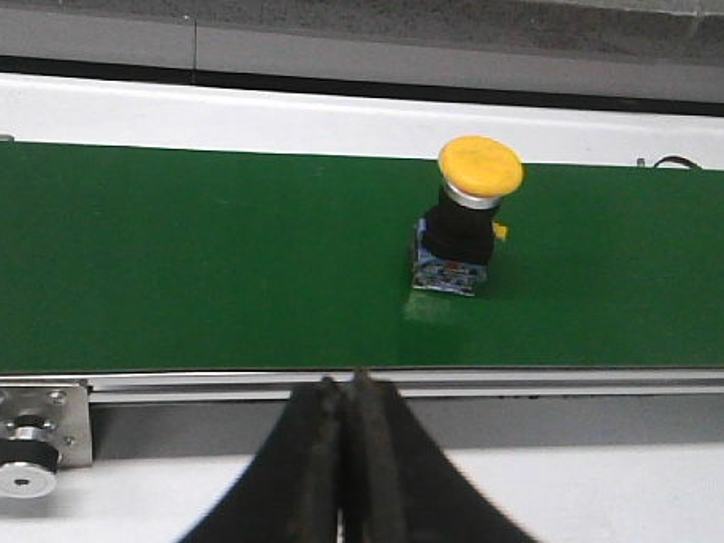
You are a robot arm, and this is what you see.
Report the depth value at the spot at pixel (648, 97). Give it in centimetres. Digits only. 65.5
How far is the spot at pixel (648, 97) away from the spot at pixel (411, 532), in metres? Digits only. 0.647
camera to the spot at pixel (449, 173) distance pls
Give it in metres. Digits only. 0.341
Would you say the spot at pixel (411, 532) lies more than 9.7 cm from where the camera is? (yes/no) no
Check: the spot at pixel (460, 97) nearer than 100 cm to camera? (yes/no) yes
